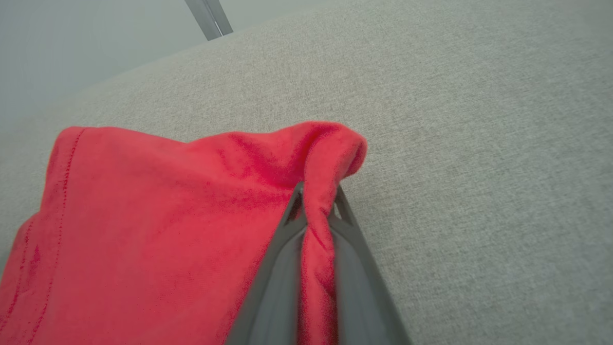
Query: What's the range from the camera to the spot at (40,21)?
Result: I'd say 0.538 m.
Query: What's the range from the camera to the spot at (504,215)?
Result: I'd say 0.127 m.
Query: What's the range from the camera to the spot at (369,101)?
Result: I'd say 0.190 m.
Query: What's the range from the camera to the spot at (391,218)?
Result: I'd say 0.142 m.
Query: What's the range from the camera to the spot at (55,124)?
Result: I'd say 0.328 m.
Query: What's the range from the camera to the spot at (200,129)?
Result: I'd say 0.220 m.
